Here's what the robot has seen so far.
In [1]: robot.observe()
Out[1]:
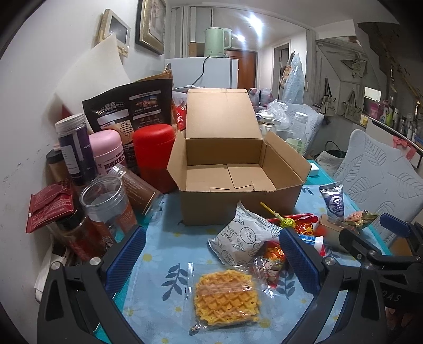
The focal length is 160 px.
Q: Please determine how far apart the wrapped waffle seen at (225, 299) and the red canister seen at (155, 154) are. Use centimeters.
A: 31.9 centimeters.
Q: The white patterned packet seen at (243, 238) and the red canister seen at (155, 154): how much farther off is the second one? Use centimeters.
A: 11.9 centimeters.
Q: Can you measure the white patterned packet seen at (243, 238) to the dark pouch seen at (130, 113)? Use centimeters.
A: 40.4 centimeters.
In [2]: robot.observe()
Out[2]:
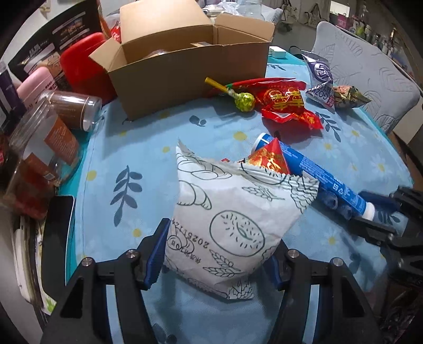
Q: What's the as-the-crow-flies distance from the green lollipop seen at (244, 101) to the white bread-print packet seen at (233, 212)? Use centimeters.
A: 16.5 centimeters.
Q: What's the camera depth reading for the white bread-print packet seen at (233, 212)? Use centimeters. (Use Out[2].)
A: 7.2 centimeters.
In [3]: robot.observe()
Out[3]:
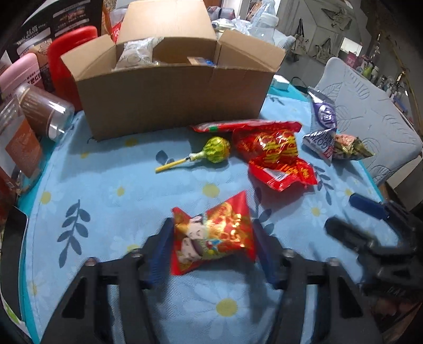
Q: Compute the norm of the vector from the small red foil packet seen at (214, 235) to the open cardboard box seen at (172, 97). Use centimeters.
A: 14.0 centimeters.
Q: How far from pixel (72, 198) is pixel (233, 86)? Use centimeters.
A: 21.1 centimeters.
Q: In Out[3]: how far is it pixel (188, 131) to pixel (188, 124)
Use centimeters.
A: 1.1 centimeters.
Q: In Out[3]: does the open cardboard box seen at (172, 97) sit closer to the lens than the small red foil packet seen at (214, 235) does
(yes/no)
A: No.
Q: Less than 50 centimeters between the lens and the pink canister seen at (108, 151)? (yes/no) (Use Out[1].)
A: Yes.
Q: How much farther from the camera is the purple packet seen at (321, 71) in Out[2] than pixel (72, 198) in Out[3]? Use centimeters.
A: 6.9 centimeters.
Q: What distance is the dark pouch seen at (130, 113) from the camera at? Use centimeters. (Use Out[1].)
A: 37.5 centimeters.
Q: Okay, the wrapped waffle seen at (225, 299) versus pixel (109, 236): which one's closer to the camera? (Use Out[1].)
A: The wrapped waffle seen at (225, 299).
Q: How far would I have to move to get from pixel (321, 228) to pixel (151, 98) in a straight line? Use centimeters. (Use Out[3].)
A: 22.9 centimeters.
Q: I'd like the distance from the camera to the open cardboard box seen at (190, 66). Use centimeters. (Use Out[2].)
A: 16.7 centimeters.
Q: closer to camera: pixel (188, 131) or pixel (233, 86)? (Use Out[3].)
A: Pixel (233, 86).
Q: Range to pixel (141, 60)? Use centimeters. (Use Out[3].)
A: 20.6 centimeters.
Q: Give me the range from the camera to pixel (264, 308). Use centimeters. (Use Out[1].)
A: 16.8 centimeters.
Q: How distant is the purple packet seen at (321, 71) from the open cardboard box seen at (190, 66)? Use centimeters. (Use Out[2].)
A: 22.7 centimeters.
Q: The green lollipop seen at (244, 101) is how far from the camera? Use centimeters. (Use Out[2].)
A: 18.6 centimeters.
